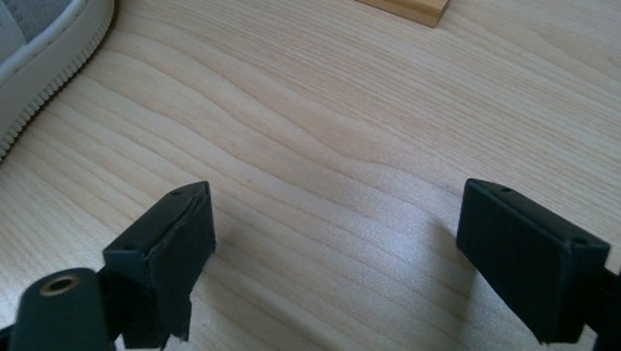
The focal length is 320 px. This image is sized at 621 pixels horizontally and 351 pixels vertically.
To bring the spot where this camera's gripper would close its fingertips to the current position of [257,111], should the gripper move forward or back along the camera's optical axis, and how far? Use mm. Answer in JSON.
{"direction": "forward", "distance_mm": 19}

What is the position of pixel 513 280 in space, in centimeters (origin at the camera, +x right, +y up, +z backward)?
(4.6, -2.4, -7.1)

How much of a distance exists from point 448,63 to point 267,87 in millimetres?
84

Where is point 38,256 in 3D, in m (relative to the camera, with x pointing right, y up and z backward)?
(-0.088, -0.026, -0.102)

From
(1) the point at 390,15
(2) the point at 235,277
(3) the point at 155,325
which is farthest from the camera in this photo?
(1) the point at 390,15

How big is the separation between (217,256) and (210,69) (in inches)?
3.36

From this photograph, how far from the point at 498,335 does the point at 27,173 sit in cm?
16.8

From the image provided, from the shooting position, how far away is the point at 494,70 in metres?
0.145

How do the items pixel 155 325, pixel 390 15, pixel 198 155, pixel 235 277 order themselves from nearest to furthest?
pixel 155 325 < pixel 235 277 < pixel 198 155 < pixel 390 15

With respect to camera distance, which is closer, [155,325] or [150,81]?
[155,325]

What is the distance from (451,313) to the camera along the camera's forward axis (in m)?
0.096

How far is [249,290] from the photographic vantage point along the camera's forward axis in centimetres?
9.8

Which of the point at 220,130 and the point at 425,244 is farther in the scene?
the point at 220,130

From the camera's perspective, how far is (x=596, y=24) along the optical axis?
16.0 cm

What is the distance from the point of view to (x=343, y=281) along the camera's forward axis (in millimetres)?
100

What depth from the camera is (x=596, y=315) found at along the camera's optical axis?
0.059 metres

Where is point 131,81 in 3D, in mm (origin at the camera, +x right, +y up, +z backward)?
(-78, 41, -139)

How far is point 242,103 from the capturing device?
0.438ft

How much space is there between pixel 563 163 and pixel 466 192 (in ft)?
0.221

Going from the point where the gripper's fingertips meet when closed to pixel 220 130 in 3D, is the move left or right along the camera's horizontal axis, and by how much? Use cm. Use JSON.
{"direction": "left", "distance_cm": 4.4}

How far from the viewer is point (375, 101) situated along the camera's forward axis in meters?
0.135

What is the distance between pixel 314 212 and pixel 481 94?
0.092m

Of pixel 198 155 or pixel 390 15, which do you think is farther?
pixel 390 15

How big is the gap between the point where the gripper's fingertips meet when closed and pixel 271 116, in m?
0.043

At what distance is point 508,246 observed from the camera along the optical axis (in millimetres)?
71

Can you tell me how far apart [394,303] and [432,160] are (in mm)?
56

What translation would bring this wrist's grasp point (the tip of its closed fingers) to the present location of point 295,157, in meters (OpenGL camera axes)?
(-0.014, 0.013, -0.009)
